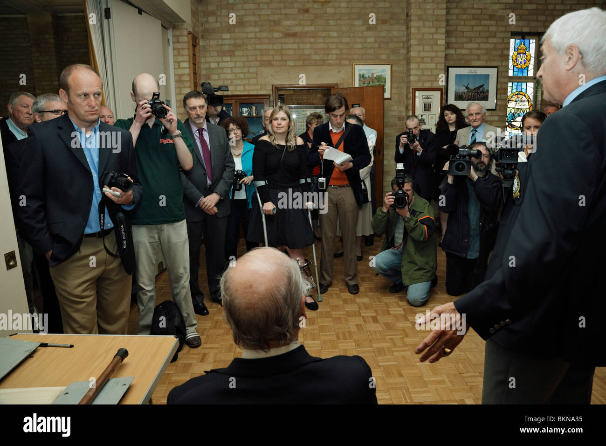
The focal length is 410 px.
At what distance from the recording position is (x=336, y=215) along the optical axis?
4059 mm

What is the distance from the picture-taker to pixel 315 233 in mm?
6168

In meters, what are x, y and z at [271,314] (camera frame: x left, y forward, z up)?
(0.08, 0.98, -0.22)

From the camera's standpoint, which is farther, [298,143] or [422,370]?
[298,143]

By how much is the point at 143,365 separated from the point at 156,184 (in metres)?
1.70

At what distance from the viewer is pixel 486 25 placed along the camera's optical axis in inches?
271

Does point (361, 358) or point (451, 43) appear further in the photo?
point (451, 43)

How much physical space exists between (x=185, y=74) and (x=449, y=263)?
175 inches

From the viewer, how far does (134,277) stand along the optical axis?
3.83 metres

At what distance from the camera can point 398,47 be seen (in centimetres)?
681

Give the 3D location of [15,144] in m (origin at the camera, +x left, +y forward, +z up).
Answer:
(1.77, 2.52, 0.48)

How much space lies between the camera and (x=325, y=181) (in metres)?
3.90

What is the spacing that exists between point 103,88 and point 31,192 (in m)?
2.30

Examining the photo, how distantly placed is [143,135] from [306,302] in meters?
1.98

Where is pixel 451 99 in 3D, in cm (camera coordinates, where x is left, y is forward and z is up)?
(-253, 700, 210)

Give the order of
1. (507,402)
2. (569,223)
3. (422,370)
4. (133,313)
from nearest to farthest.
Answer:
(569,223) < (507,402) < (422,370) < (133,313)

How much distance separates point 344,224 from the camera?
4.02 meters

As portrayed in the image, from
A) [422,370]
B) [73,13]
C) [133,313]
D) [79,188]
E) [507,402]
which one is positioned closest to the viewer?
[507,402]

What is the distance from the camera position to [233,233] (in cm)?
433

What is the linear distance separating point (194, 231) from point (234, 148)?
143 centimetres

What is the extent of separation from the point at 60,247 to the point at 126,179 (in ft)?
1.59

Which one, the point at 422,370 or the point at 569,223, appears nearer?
the point at 569,223

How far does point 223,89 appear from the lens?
15.2ft
